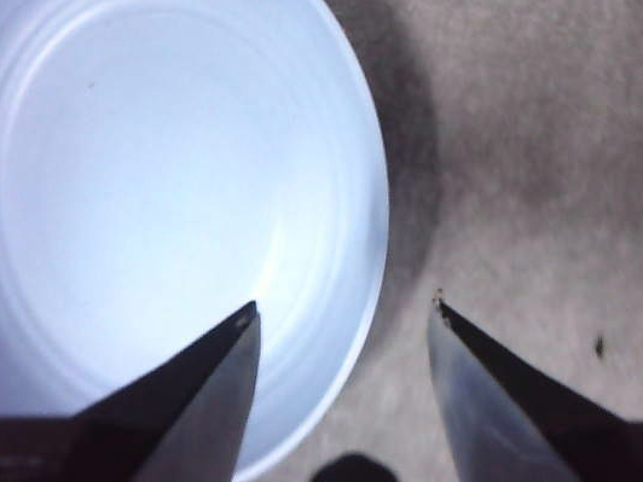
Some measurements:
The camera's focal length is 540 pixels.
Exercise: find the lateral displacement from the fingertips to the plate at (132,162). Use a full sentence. With respect to the gripper tips, the lateral displacement of the plate at (132,162) is 8.2 centimeters left.
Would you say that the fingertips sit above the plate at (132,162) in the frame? No.
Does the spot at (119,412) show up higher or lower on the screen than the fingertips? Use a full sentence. In the image, the spot at (119,412) appears lower than the fingertips.
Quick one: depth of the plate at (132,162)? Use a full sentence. The plate at (132,162) lies at roughly 20.7 centimeters from the camera.
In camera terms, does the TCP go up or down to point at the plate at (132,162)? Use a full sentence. Per the wrist feed, pointing the jaws at the plate at (132,162) needs a move up.
